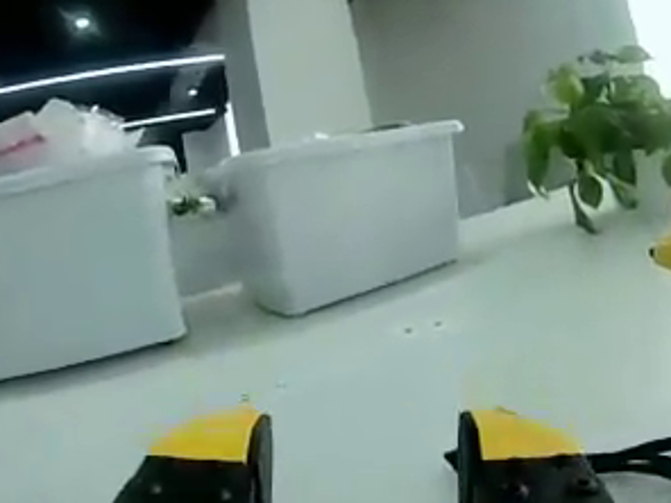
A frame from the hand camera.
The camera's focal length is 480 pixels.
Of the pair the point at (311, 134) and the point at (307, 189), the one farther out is the point at (311, 134).
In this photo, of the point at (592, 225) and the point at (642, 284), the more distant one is the point at (592, 225).
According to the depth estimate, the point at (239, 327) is 27 inches from the camera.
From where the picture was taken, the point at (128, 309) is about 23 inches away.
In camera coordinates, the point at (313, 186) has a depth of 25 inches.
